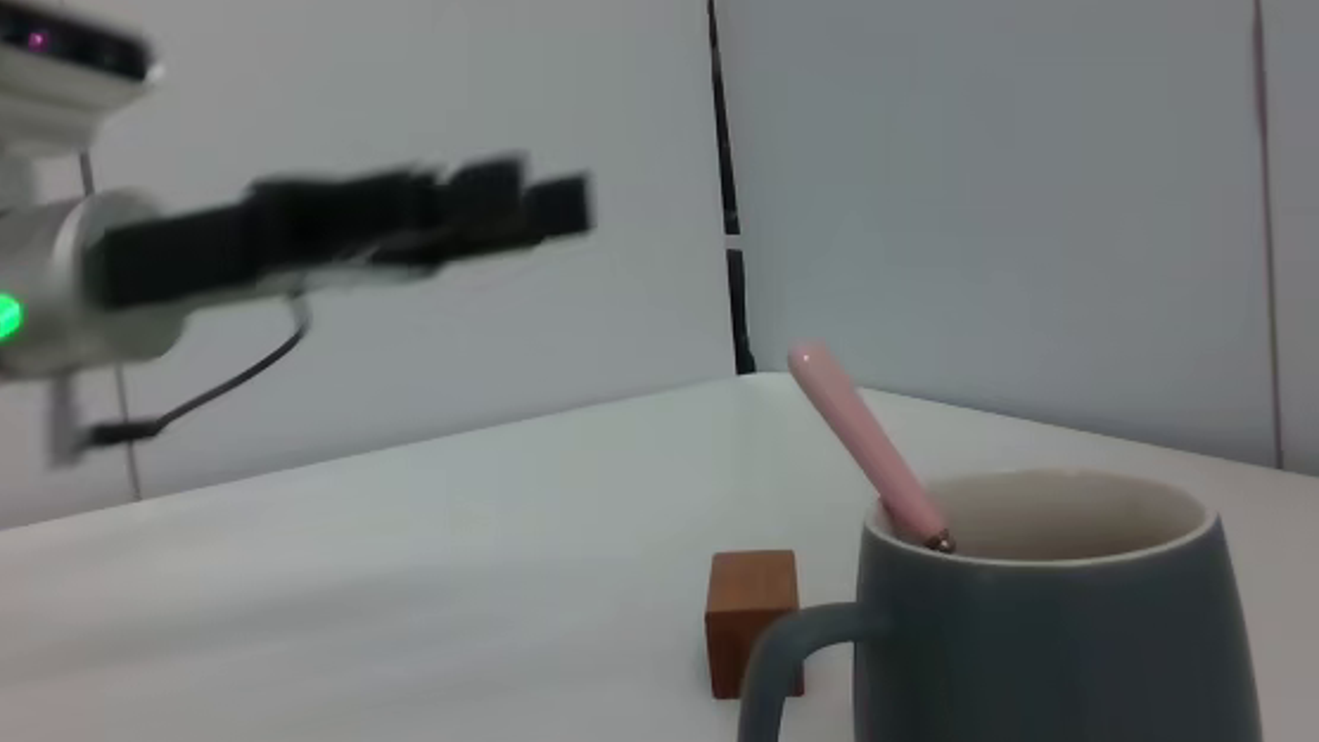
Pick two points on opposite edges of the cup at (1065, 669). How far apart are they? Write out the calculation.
Physical size ~ 11.3 cm
Edges: (748, 669), (1251, 669)
Apparent size = 1251 - 748 = 503 px
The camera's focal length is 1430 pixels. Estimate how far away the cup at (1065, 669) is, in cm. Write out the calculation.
Depth = focal length * physical size / apparent size = 1430 * 11.3 / 503 = 32.1 cm
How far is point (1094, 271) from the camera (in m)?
0.75
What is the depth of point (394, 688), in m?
0.50
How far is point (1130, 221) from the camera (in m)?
0.72
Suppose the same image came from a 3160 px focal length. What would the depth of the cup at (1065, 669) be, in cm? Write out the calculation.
Depth = focal length * physical size / apparent size = 3160 * 11.3 / 503 = 71.0 cm
